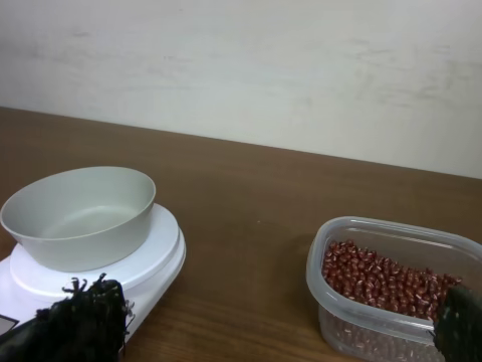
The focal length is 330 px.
(1) Relative to the gripper, is the bowl at pixel [75, 216] on the right or the left in this photo?
Solution: left
(2) In which horizontal direction in the image must the white scale at pixel [15, 290] be moved to line up with the gripper?
Solution: right
(3) in the photo, does the white scale at pixel [15, 290] have to go down or up to get to the bowl at pixel [75, 216]?
Solution: up
